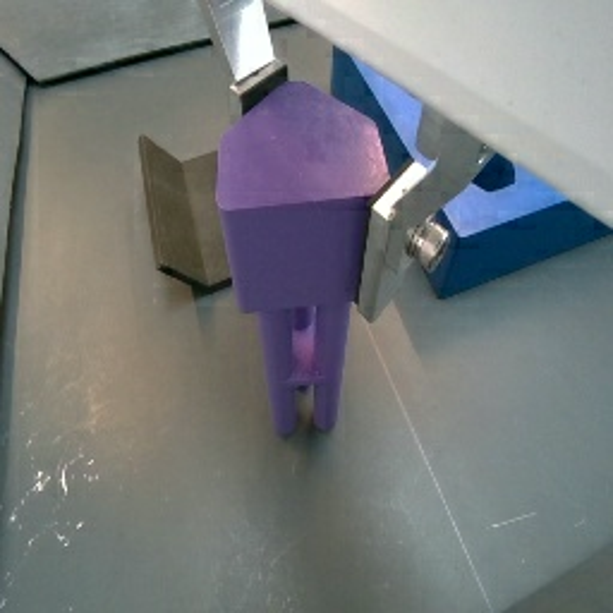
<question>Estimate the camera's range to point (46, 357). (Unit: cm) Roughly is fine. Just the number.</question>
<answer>26</answer>
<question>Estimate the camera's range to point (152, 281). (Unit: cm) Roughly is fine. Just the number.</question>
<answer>29</answer>
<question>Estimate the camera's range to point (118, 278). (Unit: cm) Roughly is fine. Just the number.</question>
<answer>29</answer>
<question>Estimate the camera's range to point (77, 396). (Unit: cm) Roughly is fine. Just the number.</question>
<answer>25</answer>
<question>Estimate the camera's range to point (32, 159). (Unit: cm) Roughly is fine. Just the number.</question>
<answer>37</answer>
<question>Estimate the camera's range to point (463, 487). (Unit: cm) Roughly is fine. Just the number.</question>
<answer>22</answer>
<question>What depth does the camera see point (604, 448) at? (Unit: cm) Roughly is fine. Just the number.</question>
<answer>22</answer>
